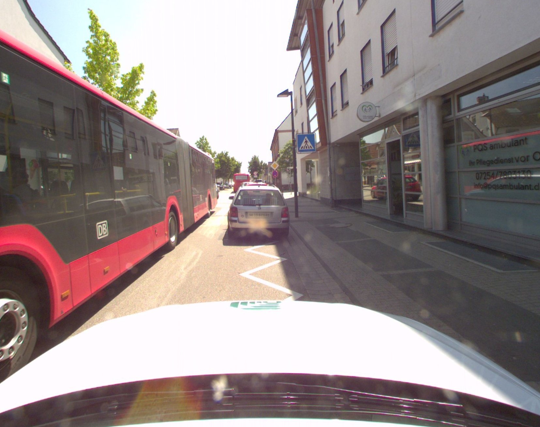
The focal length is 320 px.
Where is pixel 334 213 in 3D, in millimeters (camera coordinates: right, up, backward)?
(2598, 27, -13193)

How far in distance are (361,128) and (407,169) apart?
270cm

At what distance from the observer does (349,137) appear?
13997mm

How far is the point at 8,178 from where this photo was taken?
260 centimetres

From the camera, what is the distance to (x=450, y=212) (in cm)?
772

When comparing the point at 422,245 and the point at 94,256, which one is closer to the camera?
the point at 94,256

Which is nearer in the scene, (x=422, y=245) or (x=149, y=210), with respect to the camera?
(x=149, y=210)

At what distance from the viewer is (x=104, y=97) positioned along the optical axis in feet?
13.7

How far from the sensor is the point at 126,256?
4649 millimetres

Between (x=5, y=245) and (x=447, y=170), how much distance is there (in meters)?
7.96

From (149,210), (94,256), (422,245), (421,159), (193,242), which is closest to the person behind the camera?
(94,256)

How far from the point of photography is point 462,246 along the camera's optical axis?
21.1 feet

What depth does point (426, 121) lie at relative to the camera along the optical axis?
752 centimetres

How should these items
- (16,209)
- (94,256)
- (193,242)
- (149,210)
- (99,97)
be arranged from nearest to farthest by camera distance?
(16,209), (94,256), (99,97), (149,210), (193,242)

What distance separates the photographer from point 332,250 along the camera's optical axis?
7.01 meters

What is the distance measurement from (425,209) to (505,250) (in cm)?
253

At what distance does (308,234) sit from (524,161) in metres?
5.13

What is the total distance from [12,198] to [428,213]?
795 cm

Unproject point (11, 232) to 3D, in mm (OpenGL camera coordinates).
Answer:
(-2083, -147, -2450)

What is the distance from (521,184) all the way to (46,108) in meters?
6.94

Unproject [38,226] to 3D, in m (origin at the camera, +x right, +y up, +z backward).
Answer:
(-2.10, -0.11, -2.78)

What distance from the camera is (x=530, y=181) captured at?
529cm

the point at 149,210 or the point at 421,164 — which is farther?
the point at 421,164
